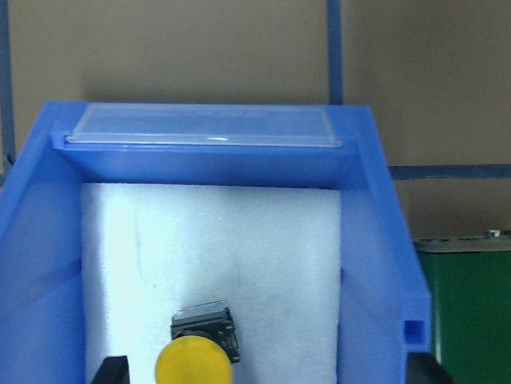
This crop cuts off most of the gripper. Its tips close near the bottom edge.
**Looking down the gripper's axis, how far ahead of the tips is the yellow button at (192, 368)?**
2.2 in

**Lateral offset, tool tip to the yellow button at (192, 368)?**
1.2 in to the left

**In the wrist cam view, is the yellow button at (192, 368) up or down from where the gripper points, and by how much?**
1.1 in down

